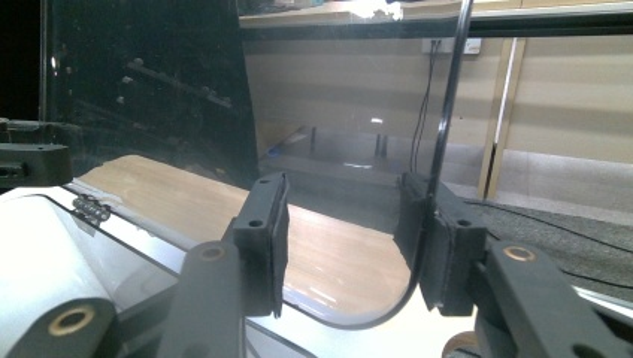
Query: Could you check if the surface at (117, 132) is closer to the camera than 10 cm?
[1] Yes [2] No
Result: [2] No
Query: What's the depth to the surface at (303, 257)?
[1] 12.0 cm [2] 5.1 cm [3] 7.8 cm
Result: [1] 12.0 cm
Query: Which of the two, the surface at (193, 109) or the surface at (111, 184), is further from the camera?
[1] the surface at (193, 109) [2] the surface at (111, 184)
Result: [2] the surface at (111, 184)
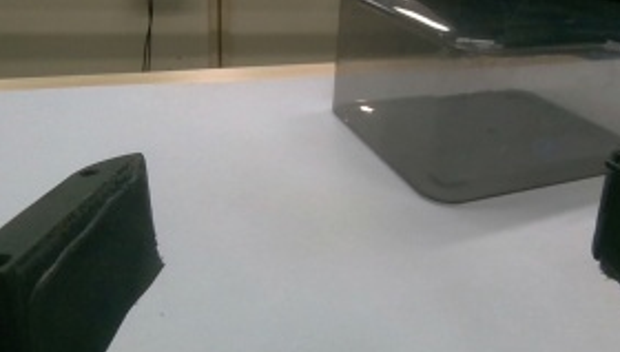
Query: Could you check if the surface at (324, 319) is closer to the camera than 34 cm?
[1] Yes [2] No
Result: [1] Yes
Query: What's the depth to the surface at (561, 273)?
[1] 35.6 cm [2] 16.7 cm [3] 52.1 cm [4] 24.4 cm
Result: [4] 24.4 cm
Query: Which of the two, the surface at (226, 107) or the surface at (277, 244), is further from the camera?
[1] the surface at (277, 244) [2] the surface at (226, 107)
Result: [2] the surface at (226, 107)
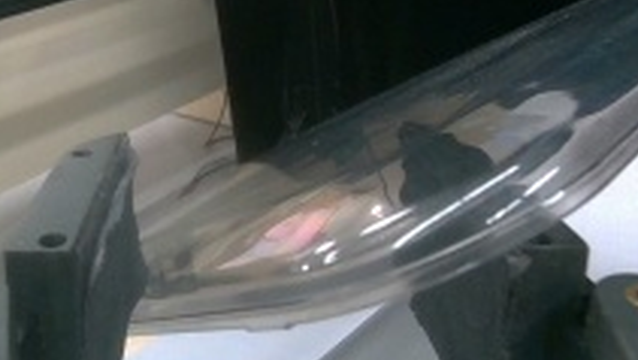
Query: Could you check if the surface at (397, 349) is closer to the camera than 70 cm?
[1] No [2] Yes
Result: [2] Yes
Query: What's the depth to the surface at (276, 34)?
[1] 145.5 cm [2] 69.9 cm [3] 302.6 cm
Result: [1] 145.5 cm
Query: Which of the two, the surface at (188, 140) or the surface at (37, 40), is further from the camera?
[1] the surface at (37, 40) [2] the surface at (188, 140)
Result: [2] the surface at (188, 140)
